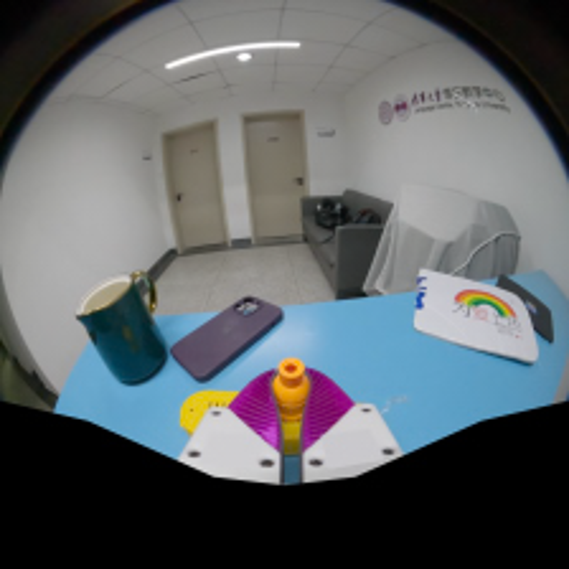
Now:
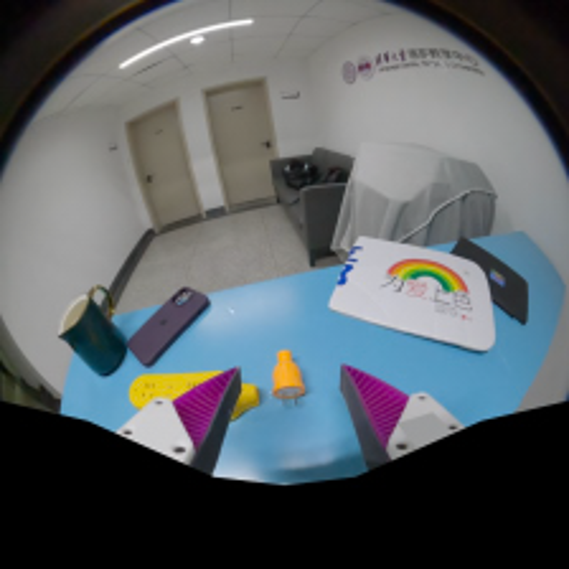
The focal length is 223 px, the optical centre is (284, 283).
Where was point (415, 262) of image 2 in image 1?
[473, 292]
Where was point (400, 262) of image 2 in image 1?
[462, 292]
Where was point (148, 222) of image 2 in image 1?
[172, 241]
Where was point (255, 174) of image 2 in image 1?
[284, 209]
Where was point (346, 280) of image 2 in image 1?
[423, 305]
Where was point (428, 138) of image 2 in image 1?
[459, 183]
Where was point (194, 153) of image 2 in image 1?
[227, 180]
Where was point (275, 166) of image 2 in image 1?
[306, 204]
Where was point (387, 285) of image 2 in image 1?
[457, 311]
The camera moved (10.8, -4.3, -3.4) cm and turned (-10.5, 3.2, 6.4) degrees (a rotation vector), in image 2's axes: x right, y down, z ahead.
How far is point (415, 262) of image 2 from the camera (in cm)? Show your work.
Match in image 1: (473, 292)
Lens distortion: too large to triangulate
Depth ~ 36.6 cm
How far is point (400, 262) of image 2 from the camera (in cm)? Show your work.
Match in image 1: (462, 292)
Lens distortion: too large to triangulate
Depth ~ 37.5 cm
